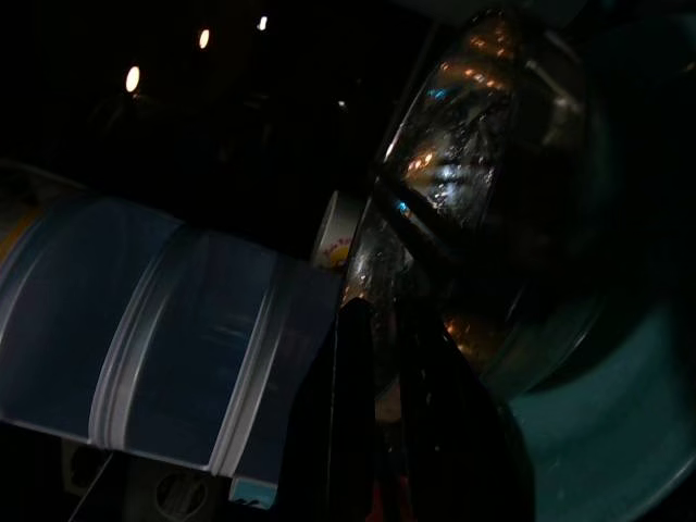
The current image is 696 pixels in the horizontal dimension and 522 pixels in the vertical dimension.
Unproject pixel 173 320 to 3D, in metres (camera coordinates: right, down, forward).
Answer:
(-0.156, 0.052, 0.381)

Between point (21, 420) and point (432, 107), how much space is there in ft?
1.24

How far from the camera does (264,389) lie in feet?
1.20

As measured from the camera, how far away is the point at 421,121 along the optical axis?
215mm

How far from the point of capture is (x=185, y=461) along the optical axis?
354 millimetres

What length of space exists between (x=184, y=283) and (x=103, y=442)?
0.470 feet

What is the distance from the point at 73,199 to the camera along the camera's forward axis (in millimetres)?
437

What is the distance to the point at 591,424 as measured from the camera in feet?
0.44

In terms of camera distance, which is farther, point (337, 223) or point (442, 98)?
point (337, 223)

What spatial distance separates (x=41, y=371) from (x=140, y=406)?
8.6 centimetres

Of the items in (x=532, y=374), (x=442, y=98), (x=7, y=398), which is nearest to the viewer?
(x=532, y=374)

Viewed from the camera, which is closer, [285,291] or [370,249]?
[370,249]

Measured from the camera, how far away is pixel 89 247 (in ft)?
1.36

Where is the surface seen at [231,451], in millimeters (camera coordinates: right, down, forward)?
(-99, 155, 355)

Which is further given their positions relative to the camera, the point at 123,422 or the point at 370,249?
the point at 123,422

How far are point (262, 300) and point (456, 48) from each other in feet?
0.96

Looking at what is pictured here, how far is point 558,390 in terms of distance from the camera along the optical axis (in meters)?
0.14

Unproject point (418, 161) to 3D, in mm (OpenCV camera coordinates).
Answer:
(32, -48, 216)

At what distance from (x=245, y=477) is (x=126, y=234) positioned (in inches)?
10.22

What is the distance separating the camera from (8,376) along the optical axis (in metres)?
0.34

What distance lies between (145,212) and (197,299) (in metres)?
0.13

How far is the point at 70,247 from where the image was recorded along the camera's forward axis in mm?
399

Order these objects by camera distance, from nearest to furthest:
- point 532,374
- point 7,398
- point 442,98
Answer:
point 532,374 < point 442,98 < point 7,398
